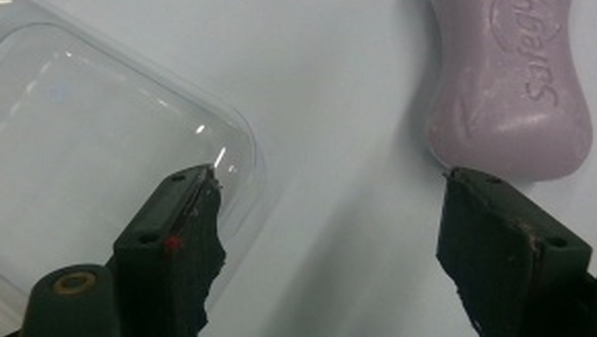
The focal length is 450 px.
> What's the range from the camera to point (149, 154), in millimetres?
170
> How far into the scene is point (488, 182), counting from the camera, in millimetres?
94
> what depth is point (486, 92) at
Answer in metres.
0.137
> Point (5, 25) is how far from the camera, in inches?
7.5
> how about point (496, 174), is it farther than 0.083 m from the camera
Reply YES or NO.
YES
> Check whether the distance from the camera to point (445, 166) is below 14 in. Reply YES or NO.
YES
